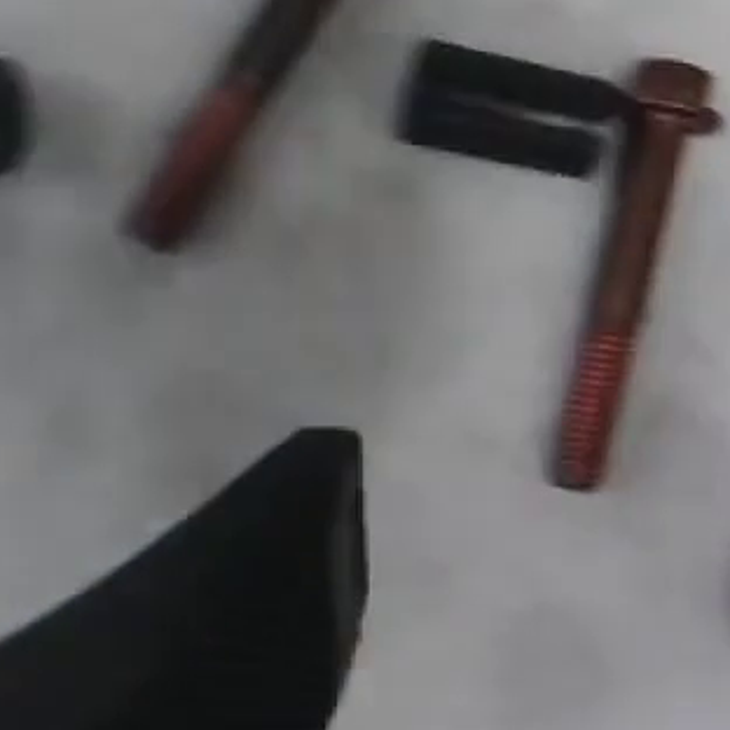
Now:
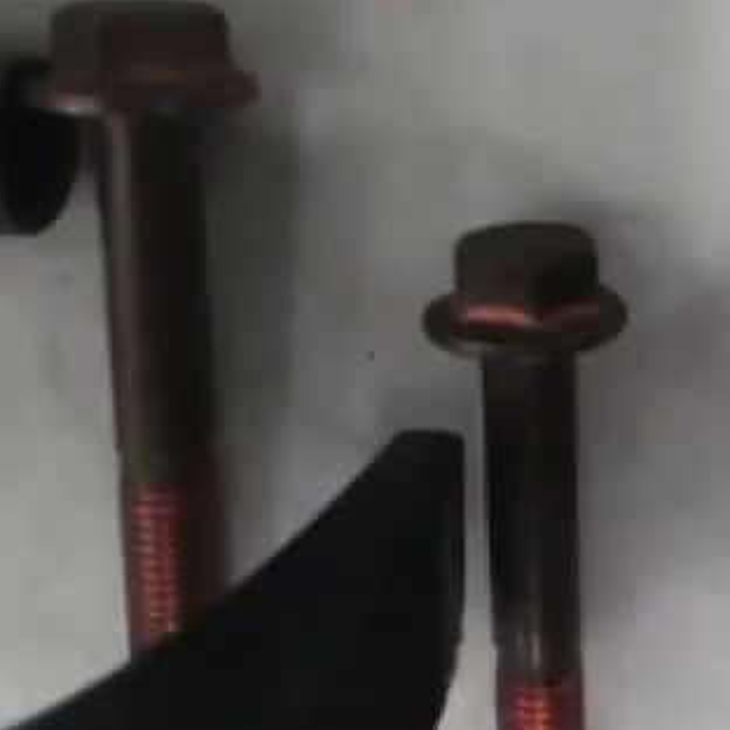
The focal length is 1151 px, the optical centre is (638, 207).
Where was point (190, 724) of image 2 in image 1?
on the gripper
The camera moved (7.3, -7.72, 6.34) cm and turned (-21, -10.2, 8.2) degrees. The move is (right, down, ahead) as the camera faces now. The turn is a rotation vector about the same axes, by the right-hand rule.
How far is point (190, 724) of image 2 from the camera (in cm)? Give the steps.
Same point in image 1: it moves with the camera, so can't triangulate
Estimated depth ~ 6.7 cm
